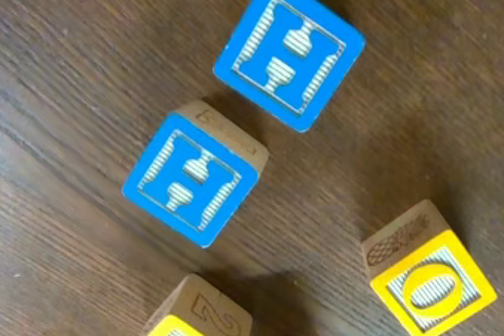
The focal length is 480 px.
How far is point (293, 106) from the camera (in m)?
0.130
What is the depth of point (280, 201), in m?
0.172
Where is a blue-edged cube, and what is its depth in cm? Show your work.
Location: (195, 174)
Edges: (163, 220), (230, 122)
Apparent size = √((230 − 163)² + (220 − 122)²) = 119 px
True size ≈ 3.7 cm
Distance = focal length × true size / apparent size = 480 × 3.7 / 119 = 14.9 cm
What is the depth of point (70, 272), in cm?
18.2
